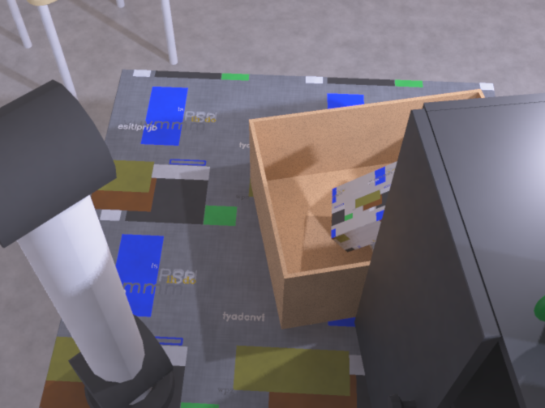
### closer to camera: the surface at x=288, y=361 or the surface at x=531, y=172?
The surface at x=531, y=172

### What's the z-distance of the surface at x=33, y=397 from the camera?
1661 mm

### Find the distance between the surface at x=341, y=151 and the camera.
1201 mm

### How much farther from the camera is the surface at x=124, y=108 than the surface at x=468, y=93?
200 mm

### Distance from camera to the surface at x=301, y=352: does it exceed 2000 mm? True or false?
False

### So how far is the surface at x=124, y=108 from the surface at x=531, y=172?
908 mm

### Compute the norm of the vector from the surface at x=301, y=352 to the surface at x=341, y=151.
371 mm

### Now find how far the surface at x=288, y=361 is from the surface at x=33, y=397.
914 mm

